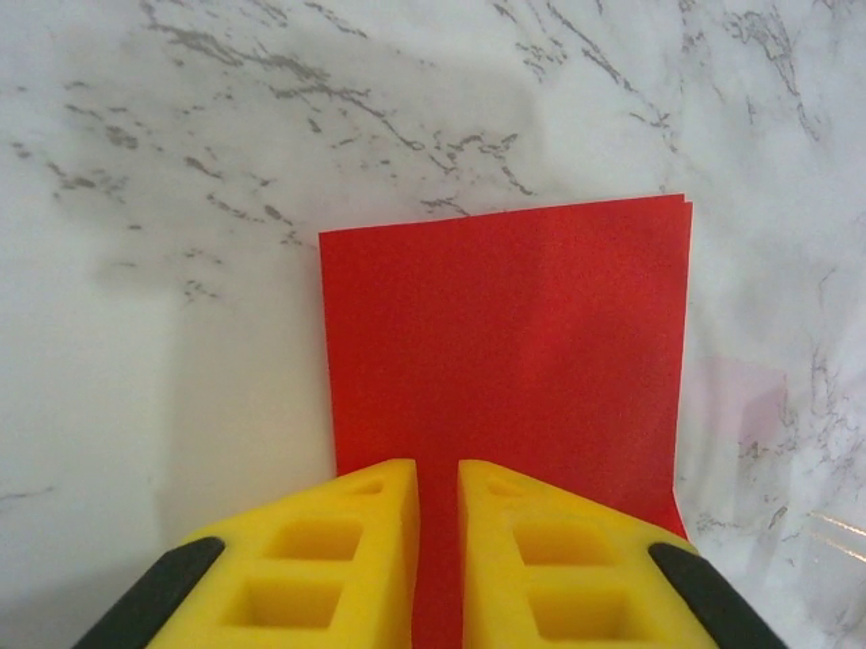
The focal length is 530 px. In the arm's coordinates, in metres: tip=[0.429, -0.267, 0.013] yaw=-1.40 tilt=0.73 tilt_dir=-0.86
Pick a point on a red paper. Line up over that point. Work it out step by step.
Red paper: pixel (512, 338)
Going straight down, the gripper lands at: (434, 486)
Error right in the picture ≈ 0.018 m
Error up in the picture ≈ 0.025 m
Picture right, in the arm's axes = (cos(yaw), sin(yaw)) = (cos(-1.40), sin(-1.40)) = (0.170, -0.985)
Picture up, in the arm's axes = (-sin(yaw), cos(yaw)) = (0.985, 0.170)
Move = error right × picture right + error up × picture up = 0.018 × (0.170, -0.985) + 0.025 × (0.985, 0.170) = (0.028, -0.013) m
New position = tip + move = (0.429, -0.267) + (0.028, -0.013) = (0.457, -0.280) m
Distance to move = √(0.028² + (-0.013)²) = 0.031 m
Lined up to begin with (within 0.02 m)? 0.031 ≥ 0.02, so no
